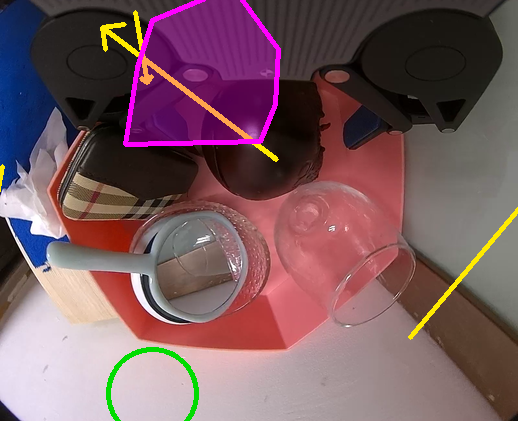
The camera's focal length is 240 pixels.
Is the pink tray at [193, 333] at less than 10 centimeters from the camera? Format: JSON {"value": false}
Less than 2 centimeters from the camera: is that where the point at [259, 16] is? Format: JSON {"value": false}
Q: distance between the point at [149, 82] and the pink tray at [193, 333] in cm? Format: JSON {"value_cm": 21.1}
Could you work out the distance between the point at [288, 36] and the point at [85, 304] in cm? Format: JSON {"value_cm": 35.7}
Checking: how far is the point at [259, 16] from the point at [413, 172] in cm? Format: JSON {"value_cm": 20.4}
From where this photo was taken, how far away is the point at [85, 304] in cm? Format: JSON {"value_cm": 23.8}
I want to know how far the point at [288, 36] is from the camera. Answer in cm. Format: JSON {"value_cm": 4.6}
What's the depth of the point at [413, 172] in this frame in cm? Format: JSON {"value_cm": 19.1}
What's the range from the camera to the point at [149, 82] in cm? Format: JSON {"value_cm": 5.9}
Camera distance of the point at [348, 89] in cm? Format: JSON {"value_cm": 6.6}
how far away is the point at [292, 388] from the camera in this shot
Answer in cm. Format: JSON {"value_cm": 18.5}
